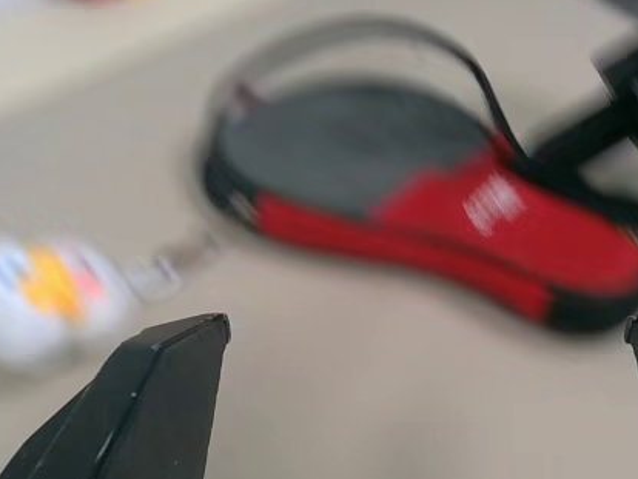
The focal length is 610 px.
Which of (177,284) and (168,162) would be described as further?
(168,162)

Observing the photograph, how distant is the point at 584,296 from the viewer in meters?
0.250

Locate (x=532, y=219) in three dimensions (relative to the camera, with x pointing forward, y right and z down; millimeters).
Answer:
(294, 105, -10)

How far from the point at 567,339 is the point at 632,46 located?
0.150 metres

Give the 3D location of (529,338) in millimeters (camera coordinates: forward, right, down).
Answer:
(245, 88, 41)

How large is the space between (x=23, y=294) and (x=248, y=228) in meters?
0.112

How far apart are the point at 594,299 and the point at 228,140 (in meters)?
0.220

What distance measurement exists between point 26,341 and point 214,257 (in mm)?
91

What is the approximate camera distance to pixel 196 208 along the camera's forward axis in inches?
13.02

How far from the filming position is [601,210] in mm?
299

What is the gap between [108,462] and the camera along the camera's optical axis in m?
0.062

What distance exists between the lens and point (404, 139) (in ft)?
1.189

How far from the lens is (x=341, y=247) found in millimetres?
293

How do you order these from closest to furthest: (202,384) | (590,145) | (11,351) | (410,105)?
(202,384), (11,351), (590,145), (410,105)

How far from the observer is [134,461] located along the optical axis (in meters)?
0.066

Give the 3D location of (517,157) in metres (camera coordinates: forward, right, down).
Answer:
(0.333, 0.110, -0.045)

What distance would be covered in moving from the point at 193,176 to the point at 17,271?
132mm

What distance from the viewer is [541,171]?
31.6 centimetres

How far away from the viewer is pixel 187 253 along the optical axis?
30.2 cm

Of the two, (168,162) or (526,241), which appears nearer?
(526,241)

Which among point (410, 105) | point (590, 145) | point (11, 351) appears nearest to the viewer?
point (11, 351)

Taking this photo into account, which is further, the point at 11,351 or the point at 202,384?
the point at 11,351

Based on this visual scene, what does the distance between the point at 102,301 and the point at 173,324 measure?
0.173 m
